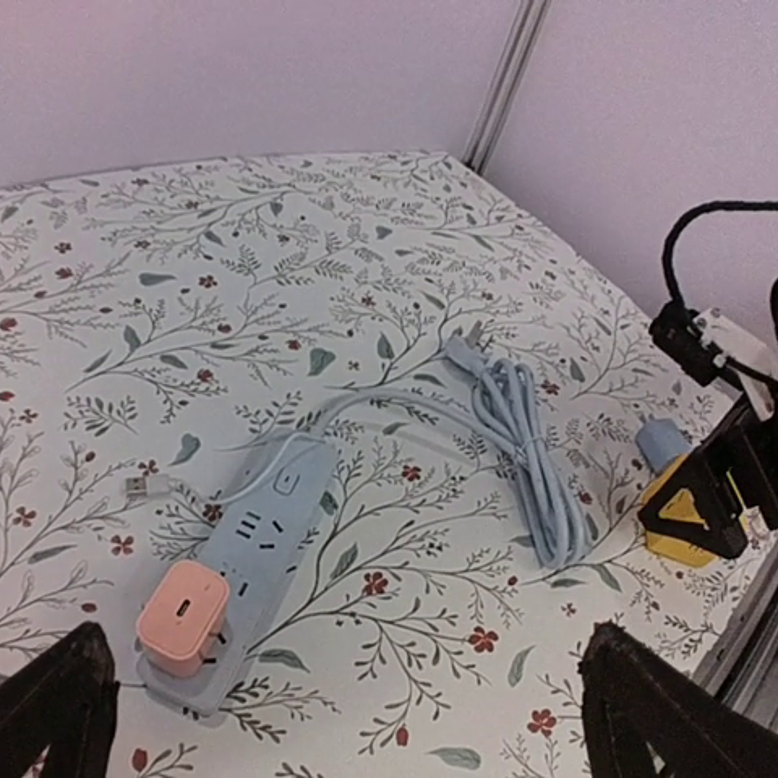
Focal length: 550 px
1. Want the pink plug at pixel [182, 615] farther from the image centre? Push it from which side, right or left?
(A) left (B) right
(B)
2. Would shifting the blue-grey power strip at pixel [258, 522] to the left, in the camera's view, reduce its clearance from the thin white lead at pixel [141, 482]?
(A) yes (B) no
(A)
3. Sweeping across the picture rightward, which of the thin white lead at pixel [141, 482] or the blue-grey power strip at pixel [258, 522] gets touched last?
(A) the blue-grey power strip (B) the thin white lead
(A)
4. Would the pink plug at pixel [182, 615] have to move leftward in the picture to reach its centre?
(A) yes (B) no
(B)
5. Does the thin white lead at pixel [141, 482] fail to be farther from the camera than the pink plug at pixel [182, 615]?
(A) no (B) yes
(A)
